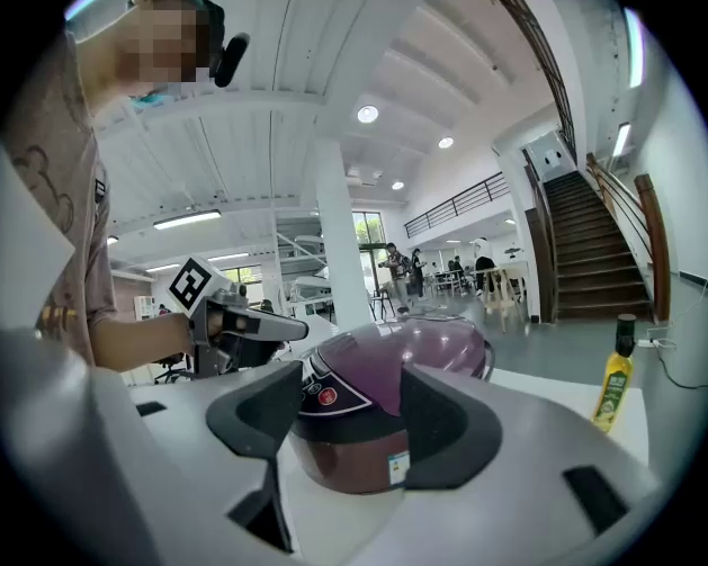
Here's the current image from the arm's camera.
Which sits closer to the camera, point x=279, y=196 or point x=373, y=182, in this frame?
point x=279, y=196
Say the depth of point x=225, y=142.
around 4.3 feet
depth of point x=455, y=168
around 17.7 feet
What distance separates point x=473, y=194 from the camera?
around 16.5 feet
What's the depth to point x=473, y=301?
around 11.5 feet
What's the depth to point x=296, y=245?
around 5.1 feet
